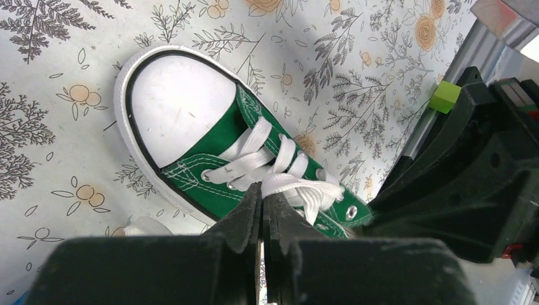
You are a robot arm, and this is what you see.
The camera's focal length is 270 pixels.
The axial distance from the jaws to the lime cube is 18 centimetres.
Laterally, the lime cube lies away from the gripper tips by 21 centimetres to the right.
